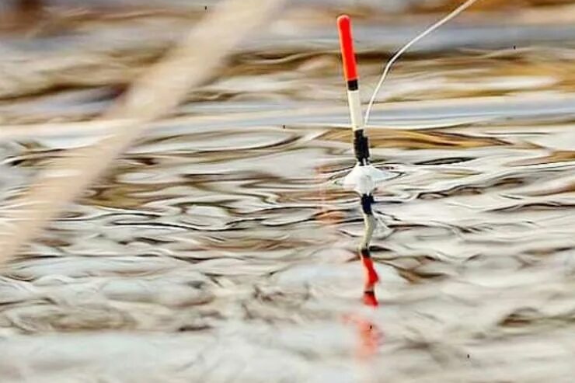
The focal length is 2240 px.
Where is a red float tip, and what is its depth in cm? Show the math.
Pixel: (347, 48)
Endpoints: (343, 15), (351, 80)
Size in pixels = sqrt((351 - 343)**2 + (80 - 15)**2) = 65 px
True size ~ 2.9 cm
Distance = focal length * true size / size in pixels = 2240 * 2.9 / 65 = 99.9 cm
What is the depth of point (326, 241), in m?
0.922
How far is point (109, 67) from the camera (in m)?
1.192
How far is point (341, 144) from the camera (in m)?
1.036
